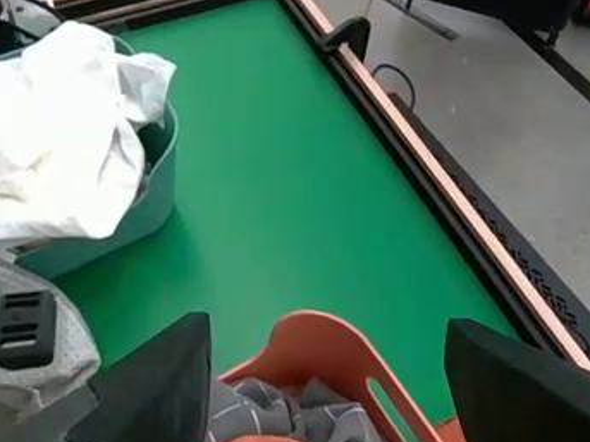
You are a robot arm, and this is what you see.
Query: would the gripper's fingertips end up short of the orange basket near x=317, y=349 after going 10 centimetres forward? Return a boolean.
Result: True
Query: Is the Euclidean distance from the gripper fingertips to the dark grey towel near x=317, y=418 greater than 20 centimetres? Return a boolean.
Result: True
